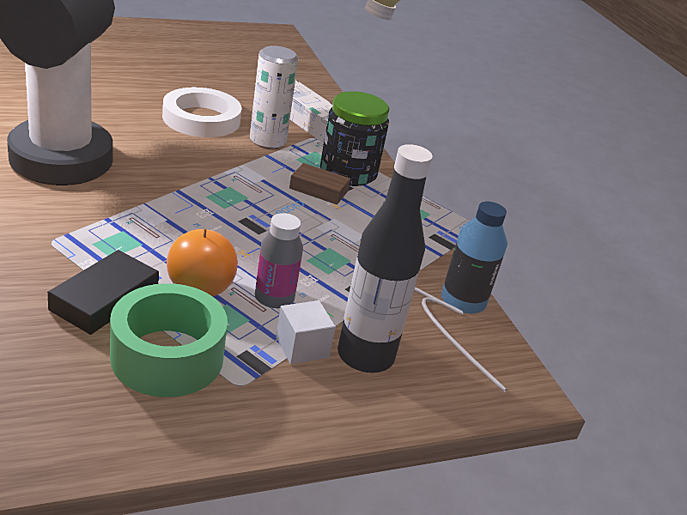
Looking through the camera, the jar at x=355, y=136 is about 1055 mm away.
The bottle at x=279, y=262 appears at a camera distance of 831 mm.
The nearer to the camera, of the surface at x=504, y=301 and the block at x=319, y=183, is the block at x=319, y=183.
